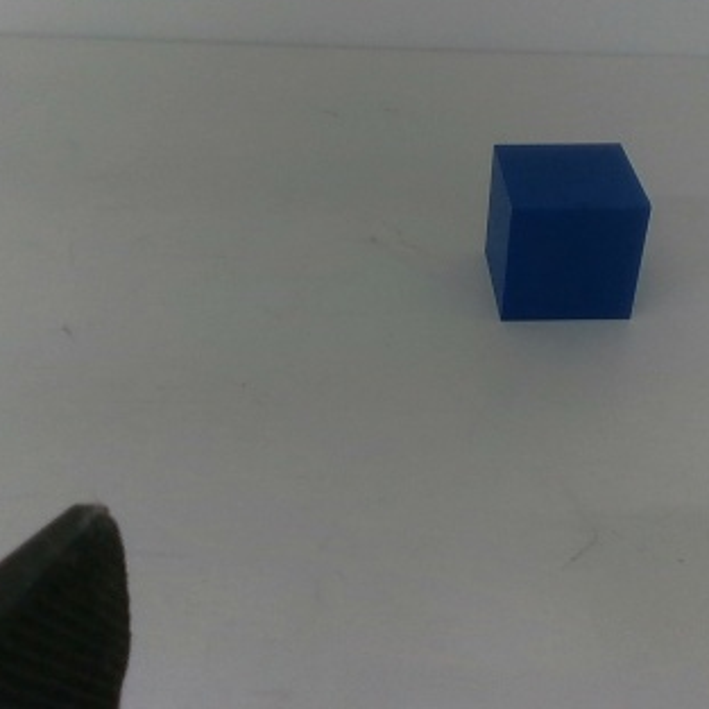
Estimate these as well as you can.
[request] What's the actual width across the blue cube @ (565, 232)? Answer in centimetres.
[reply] About 6.1 cm
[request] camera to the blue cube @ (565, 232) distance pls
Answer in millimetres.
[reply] About 375 mm
